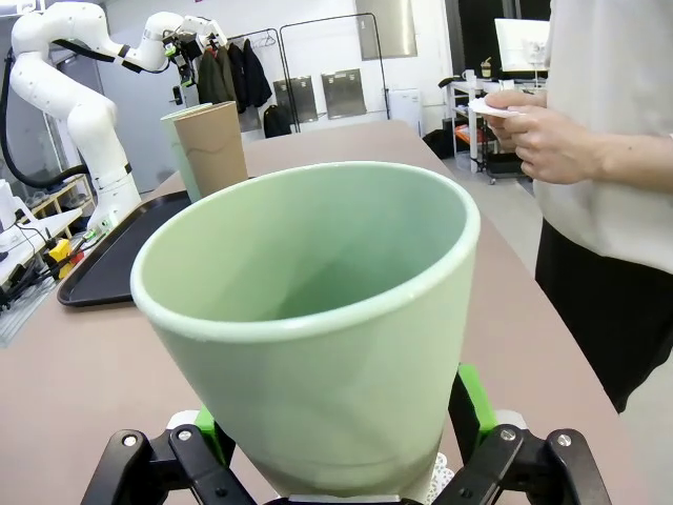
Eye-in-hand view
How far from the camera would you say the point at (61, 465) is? 7.8 inches
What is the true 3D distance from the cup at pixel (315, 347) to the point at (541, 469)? 2.9 inches
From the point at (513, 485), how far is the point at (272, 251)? 4.0 inches
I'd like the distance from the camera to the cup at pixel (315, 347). 2.3 inches
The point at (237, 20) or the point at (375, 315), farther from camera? The point at (237, 20)
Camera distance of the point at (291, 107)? 155.4 inches
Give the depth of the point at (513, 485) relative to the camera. 3.4 inches
